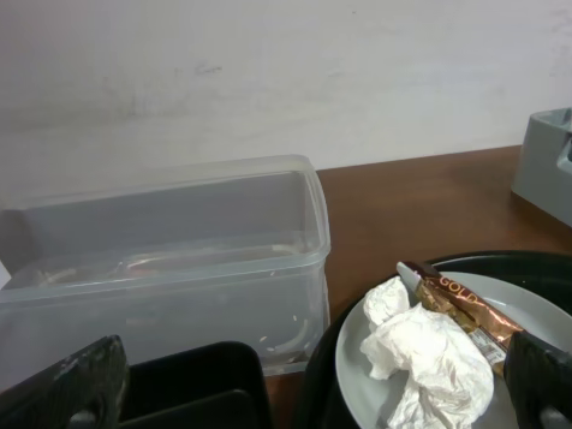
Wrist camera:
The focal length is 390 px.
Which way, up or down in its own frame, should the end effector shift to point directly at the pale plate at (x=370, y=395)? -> You'd move down.
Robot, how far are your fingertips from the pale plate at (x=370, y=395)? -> 0.200 m in a straight line.
